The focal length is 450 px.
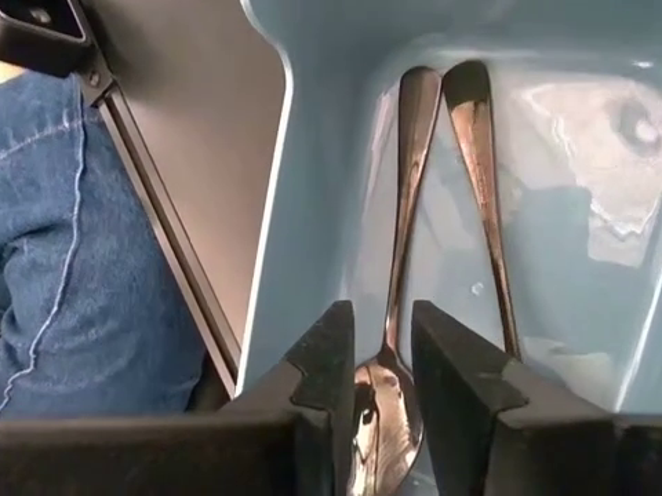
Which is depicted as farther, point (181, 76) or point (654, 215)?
point (181, 76)

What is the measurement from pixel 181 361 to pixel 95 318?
60 mm

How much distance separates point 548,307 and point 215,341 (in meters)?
0.151

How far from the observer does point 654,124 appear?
142mm

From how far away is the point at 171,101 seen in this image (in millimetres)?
243

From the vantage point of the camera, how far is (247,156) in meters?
0.223

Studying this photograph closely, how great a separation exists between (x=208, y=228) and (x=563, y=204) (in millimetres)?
165

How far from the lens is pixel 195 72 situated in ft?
0.781

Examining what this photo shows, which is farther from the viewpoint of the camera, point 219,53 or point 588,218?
point 219,53

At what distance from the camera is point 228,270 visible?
8.94 inches

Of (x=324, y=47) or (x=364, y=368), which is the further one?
(x=364, y=368)

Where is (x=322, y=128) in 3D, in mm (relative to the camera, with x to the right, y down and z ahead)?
(-3, -41, 153)

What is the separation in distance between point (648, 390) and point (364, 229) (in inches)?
4.55

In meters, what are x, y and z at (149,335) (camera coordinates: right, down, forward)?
(-0.104, 0.050, 0.259)

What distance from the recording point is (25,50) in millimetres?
213

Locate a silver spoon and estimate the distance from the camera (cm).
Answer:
[403, 181], 17.3 cm

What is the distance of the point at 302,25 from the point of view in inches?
5.16

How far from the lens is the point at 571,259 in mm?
156
